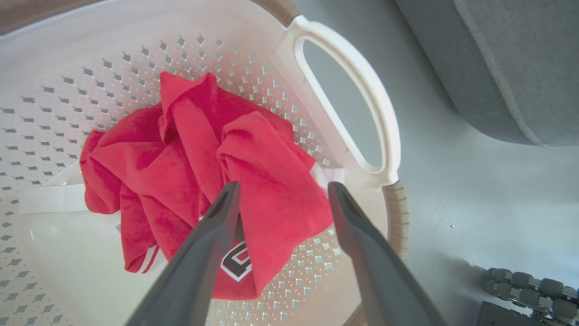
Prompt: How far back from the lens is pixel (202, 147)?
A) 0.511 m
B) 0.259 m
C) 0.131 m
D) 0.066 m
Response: C)

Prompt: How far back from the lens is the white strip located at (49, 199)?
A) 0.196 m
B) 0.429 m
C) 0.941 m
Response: A)

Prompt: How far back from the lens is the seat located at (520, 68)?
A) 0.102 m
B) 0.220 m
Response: B)

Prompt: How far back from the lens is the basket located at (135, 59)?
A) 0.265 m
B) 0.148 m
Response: B)

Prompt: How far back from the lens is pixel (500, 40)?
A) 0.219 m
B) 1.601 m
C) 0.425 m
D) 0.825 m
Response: A)

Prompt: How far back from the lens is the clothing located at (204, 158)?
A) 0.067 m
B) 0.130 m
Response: B)

